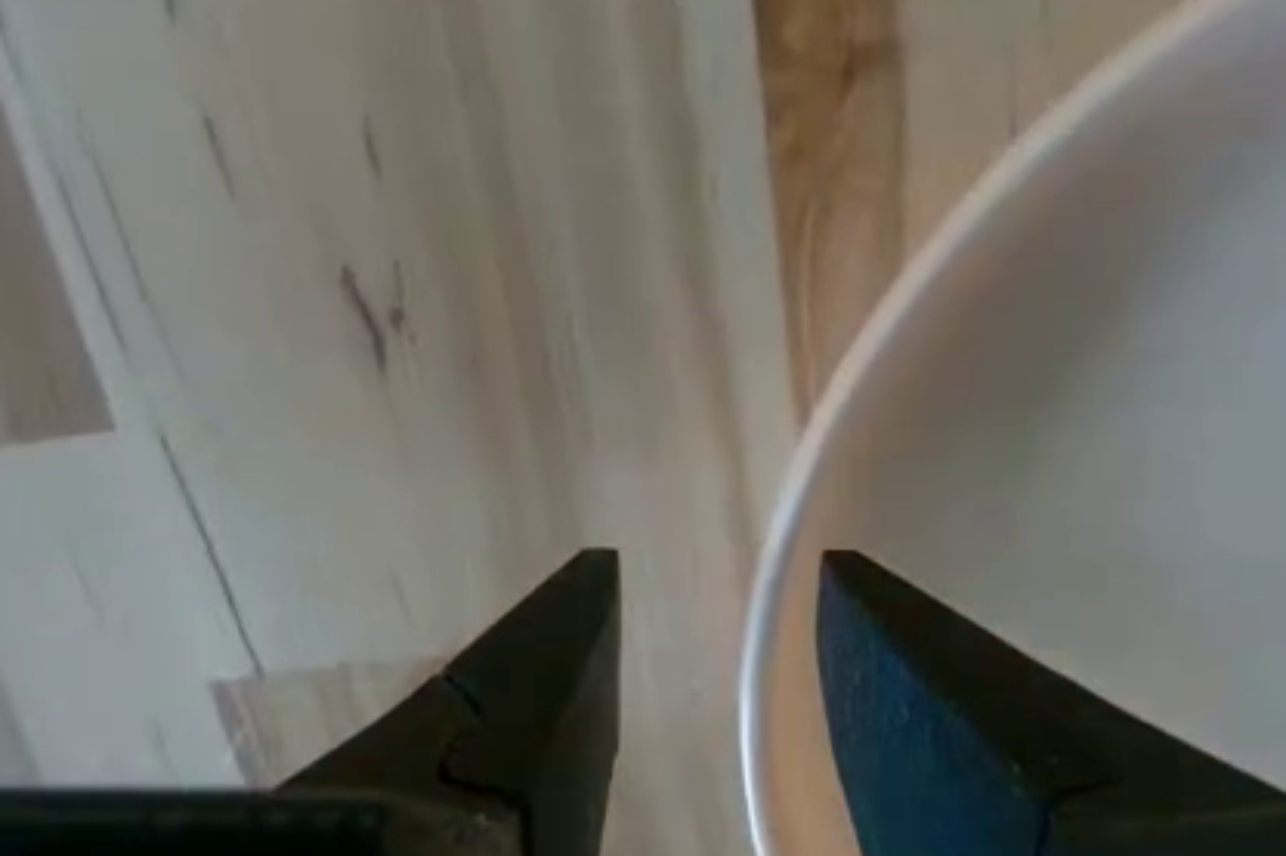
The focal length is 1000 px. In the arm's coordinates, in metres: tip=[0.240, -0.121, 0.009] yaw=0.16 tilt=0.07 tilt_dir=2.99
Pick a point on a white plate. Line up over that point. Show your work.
White plate: pixel (1213, 431)
Going straight down, the gripper lands at: (729, 509)
Offset right in the picture ≈ 0.060 m
Offset up in the picture ≈ 0.012 m
Picture right, in the arm's axes = (cos(yaw), sin(yaw)) = (cos(0.16), sin(0.16)) = (0.987, 0.159)
Picture up, in the arm's axes = (-sin(yaw), cos(yaw)) = (-0.159, 0.987)
Move = offset right × picture right + offset up × picture up = 0.060 × (0.987, 0.159) + 0.012 × (-0.159, 0.987) = (0.057, 0.021) m
New position = tip + move = (0.240, -0.121) + (0.057, 0.021) = (0.297, -0.100) m
Distance to move = √(0.057² + 0.021²) = 0.061 m
Already lined up (within 0.02 m)? 0.061 ≥ 0.02, so no
